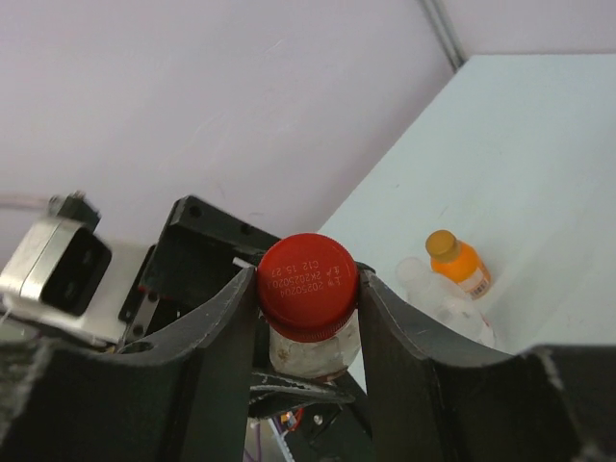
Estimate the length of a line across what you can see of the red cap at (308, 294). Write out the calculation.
True size ≈ 4.0 cm
Endpoints: (308, 233), (308, 341)
Apparent size = 341 - 233 = 108 px
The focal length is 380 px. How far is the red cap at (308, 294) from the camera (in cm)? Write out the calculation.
Depth = focal length × true size / apparent size = 380 × 4.0 / 108 = 14.1 cm
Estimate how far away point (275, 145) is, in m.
0.795
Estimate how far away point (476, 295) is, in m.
0.532
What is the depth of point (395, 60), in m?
0.832
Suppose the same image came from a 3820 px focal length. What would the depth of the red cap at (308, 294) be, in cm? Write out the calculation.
Depth = focal length × true size / apparent size = 3820 × 4.0 / 108 = 141.5 cm
